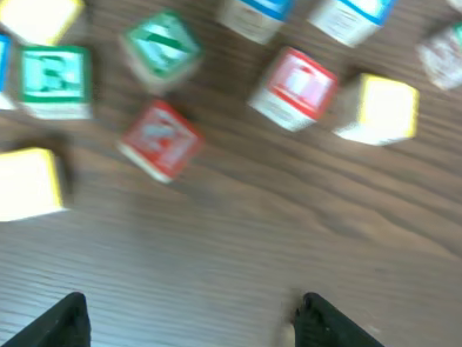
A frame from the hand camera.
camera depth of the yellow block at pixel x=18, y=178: 180 millimeters
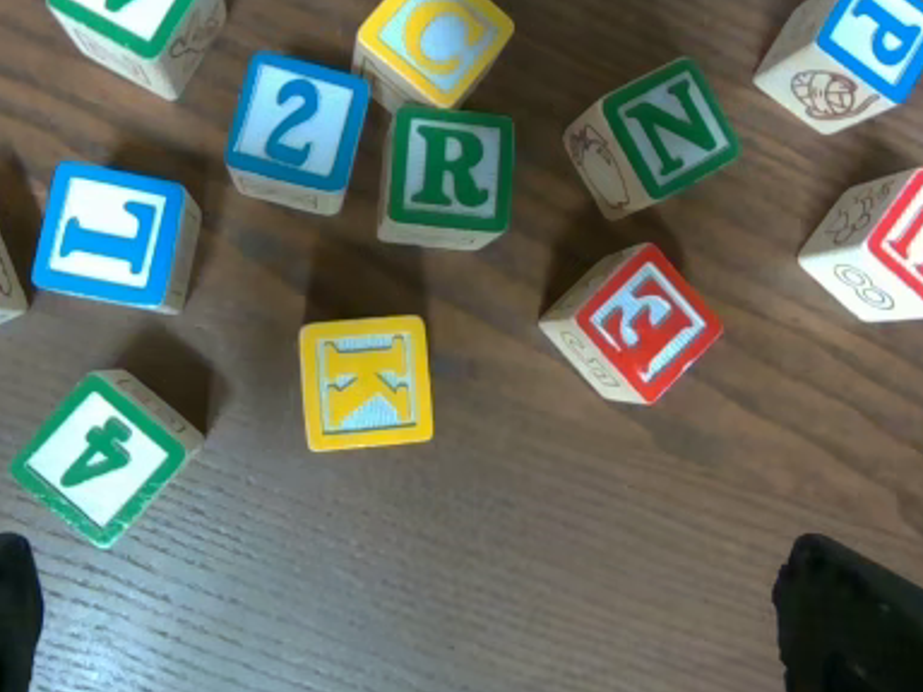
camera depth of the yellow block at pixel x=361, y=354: 185 millimeters
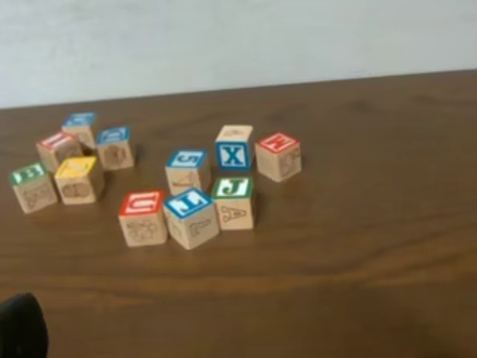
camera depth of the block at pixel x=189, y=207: 360 millimeters
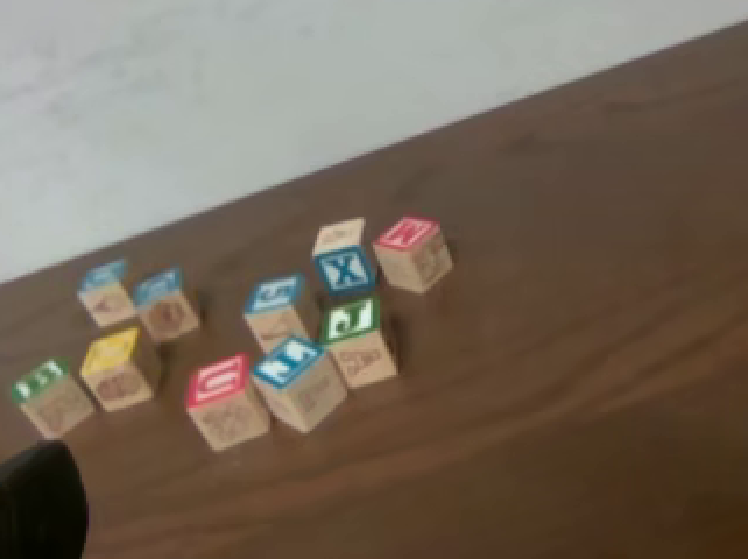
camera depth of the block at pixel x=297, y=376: 353 millimeters
